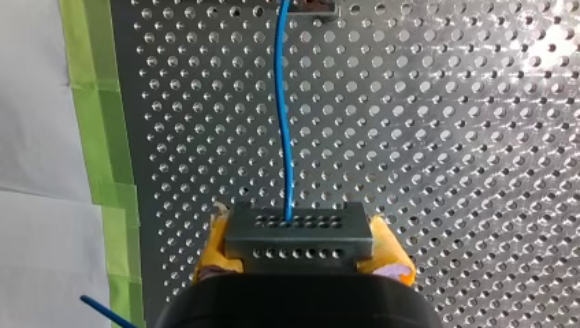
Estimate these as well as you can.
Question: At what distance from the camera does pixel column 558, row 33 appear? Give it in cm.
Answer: Around 31.3 cm.

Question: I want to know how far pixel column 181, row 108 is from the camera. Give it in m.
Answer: 0.385 m, roughly.

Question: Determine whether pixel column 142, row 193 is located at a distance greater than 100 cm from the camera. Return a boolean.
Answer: False

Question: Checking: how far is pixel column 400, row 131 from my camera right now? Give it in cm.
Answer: Maybe 35.7 cm.

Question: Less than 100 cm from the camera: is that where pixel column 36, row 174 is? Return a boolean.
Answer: True

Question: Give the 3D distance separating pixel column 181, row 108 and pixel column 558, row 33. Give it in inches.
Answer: Close to 12.5 in.

